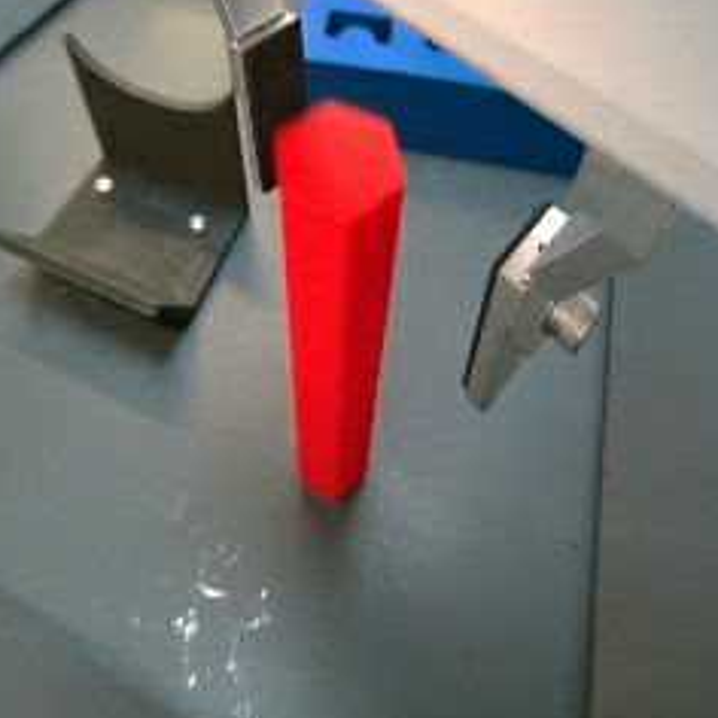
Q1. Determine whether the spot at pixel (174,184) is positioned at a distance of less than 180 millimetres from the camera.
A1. no

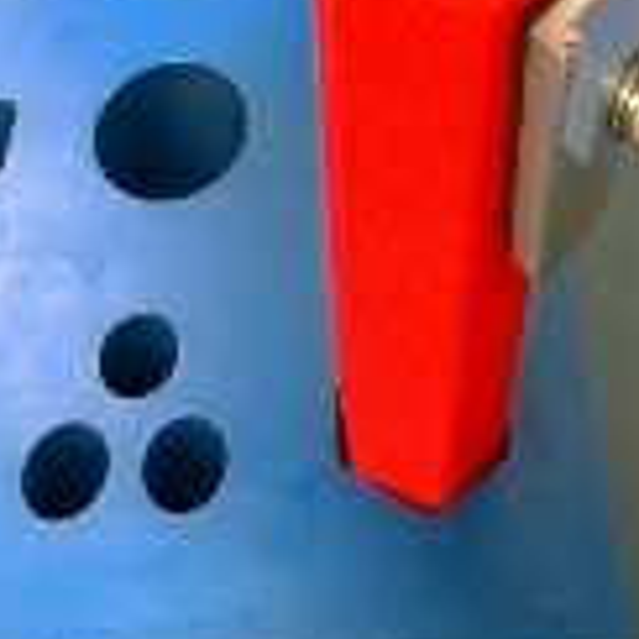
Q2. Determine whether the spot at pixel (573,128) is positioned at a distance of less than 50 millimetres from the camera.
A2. no

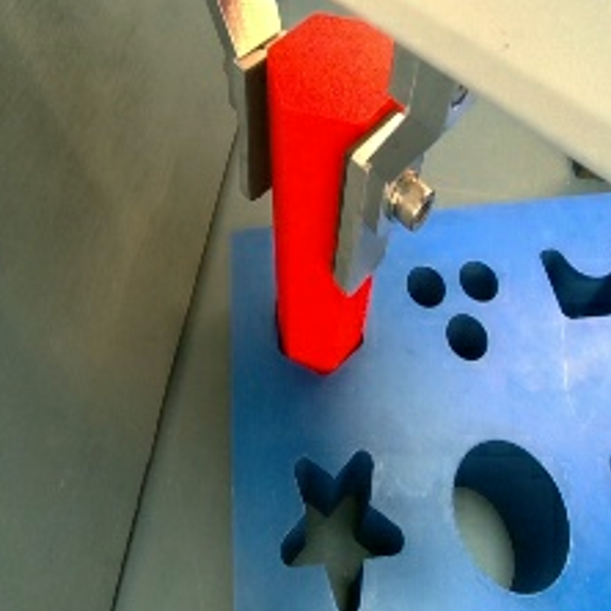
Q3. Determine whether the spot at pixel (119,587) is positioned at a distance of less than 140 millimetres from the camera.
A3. no

